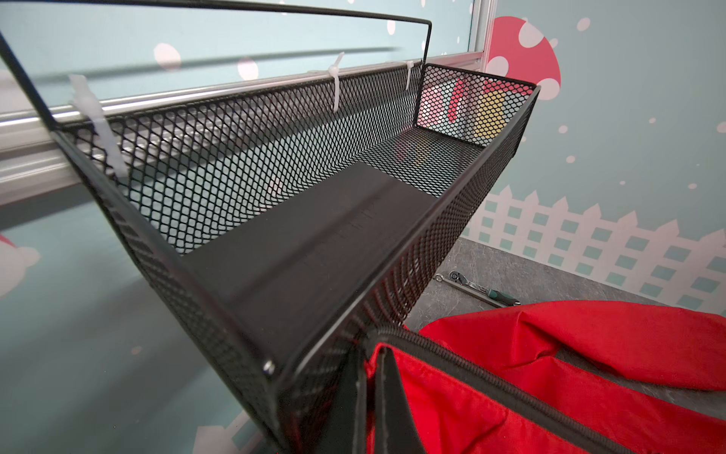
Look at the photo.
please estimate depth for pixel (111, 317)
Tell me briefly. Looks like 18.0 cm.
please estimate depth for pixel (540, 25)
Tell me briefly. Looks like 47.8 cm.
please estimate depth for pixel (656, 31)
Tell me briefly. Looks like 40.3 cm.
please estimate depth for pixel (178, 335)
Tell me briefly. Looks like 22.0 cm.
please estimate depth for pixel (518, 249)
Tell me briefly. Looks like 68.7 cm.
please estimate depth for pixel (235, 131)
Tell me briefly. Looks like 18.7 cm.
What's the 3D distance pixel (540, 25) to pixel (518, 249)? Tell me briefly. About 47.4 cm, straight-line.
